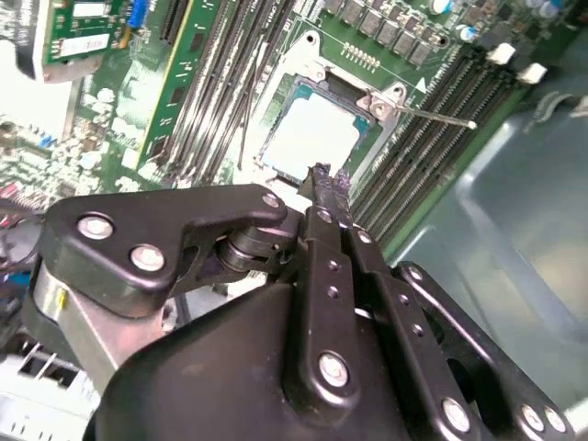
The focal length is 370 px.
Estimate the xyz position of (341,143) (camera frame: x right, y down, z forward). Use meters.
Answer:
(0.028, -0.043, 0.212)

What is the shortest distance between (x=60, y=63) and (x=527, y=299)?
217mm

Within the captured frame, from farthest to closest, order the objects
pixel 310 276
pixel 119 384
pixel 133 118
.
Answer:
1. pixel 133 118
2. pixel 310 276
3. pixel 119 384

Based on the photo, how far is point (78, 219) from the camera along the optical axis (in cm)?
6.9

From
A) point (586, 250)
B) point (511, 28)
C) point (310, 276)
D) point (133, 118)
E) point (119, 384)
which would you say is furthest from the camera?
point (133, 118)

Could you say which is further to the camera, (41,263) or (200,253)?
(200,253)

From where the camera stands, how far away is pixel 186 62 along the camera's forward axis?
18.5cm

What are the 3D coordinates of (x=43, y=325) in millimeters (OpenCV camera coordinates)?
(-52, 22, 75)

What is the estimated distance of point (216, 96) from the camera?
20.7cm

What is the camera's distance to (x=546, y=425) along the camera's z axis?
3.11 inches

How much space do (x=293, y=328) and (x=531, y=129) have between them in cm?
18.9

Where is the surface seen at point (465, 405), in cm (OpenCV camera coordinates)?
(3.2, 3.5, 6.8)

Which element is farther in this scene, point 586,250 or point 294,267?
point 586,250

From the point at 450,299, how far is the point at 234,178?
157mm

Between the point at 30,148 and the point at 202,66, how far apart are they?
132 mm

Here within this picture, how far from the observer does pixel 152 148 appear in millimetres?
205

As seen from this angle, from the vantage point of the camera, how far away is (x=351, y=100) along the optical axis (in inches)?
8.10

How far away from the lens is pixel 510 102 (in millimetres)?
201

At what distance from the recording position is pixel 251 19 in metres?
0.188

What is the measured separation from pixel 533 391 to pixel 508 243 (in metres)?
0.099

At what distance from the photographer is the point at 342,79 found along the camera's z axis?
20.0 cm

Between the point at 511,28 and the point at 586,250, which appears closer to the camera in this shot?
the point at 586,250

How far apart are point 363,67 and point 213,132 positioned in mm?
94
